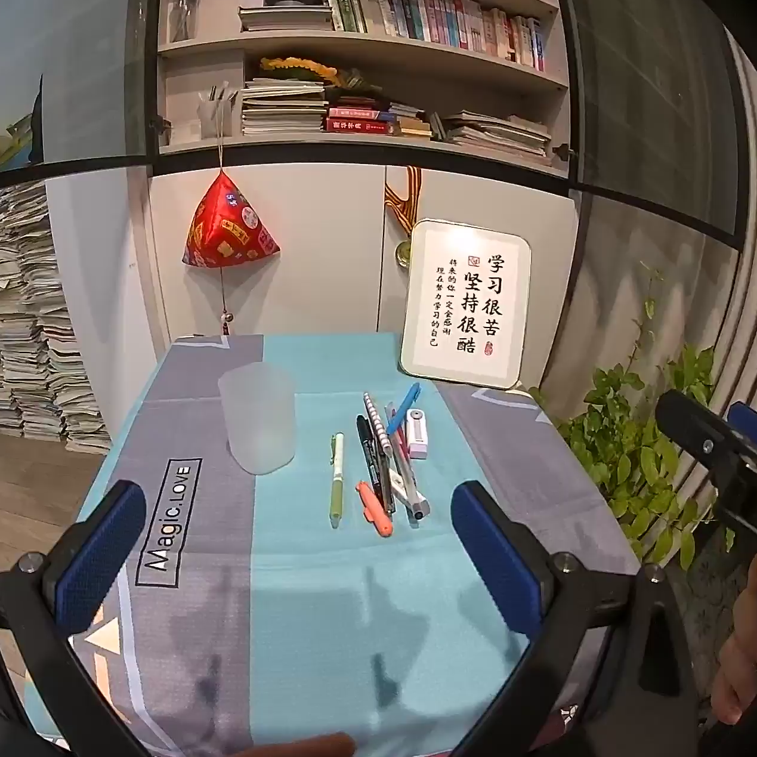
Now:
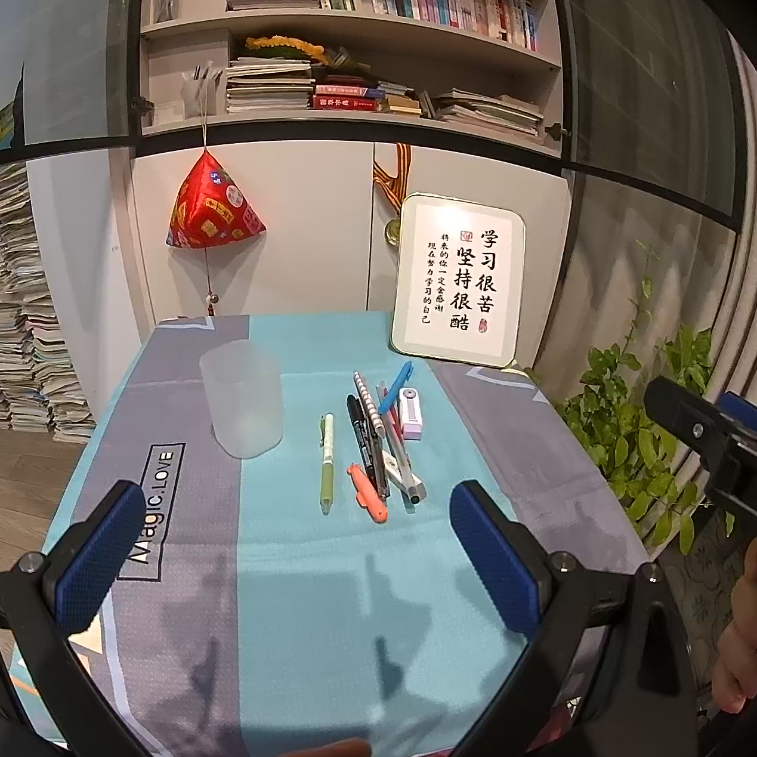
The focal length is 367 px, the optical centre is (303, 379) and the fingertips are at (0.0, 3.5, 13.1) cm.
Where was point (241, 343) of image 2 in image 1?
[257, 364]
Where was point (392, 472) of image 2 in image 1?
[397, 490]
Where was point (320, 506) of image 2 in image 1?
[329, 520]
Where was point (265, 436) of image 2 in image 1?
[279, 453]
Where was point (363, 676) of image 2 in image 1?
[364, 678]
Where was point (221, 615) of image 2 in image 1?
[235, 619]
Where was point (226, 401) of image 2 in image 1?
[241, 419]
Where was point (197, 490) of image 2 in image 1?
[213, 502]
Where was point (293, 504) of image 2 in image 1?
[304, 518]
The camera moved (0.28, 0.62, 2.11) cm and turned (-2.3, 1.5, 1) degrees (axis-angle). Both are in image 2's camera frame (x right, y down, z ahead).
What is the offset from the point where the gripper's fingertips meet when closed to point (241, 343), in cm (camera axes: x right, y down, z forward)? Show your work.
Same point in image 1: (257, 364)
Lens distortion: small
With the camera's turn undone = (257, 364) rotated by (2.3, -1.5, -1) degrees = (247, 350)
Disparity in y = 350 - 343 = 7 px, too small to triangulate
Estimated depth ≈ 35.7 cm
Right of the camera = (x - centre x) × depth / focal length = (241 - 303) × 35.7 / 367 = -6.0 cm
Down from the camera = (y - centre y) × depth / focal length = (343 - 379) × 35.7 / 367 = -3.5 cm
Offset = (right, down, depth) - fingertips = (-6.0, -3.5, 35.7) - (0.0, 3.5, 13.1) = (-6.0, -7.0, 22.6) cm
Between the fingers? no
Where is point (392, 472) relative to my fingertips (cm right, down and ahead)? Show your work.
Same point in image 1: (397, 490)
Lens distortion: small
With the camera's turn undone = (397, 490) rotated by (2.3, -1.5, -1) degrees = (388, 472)
Disparity in x = 388 - 392 = -4 px, too small to triangulate
Estimated depth ≈ 32.8 cm
Right of the camera ≈ 8.3 cm
Down from the camera ≈ 8.7 cm
Offset = (right, down, depth) - fingertips = (8.3, 8.7, 32.8) - (0.0, 3.5, 13.1) = (8.3, 5.2, 19.7) cm
Between the fingers? no
